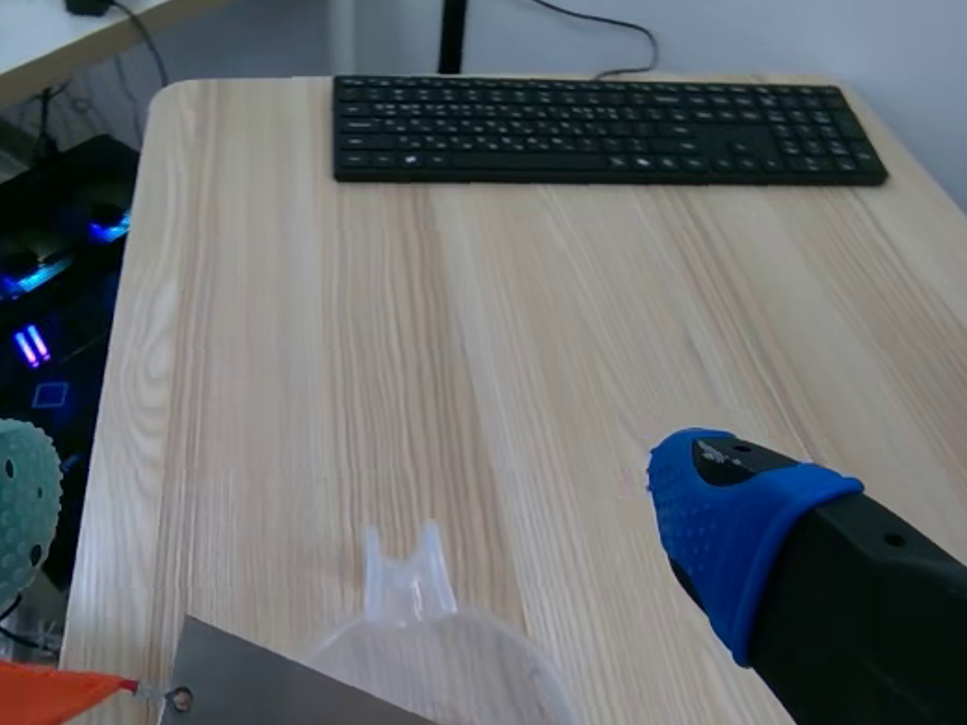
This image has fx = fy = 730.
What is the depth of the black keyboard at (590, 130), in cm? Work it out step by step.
Real size ≈ 41.6 cm
Edges: (331, 129), (867, 133)
Size in pixels = √((867 − 331)² + (133 − 129)²) = 536 px
Depth = focal length × real size ÷ size in pixels = 730 × 41.6 ÷ 536 = 56.7 cm
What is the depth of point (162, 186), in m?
0.498
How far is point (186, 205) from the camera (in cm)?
48.9
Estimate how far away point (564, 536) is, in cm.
35.5
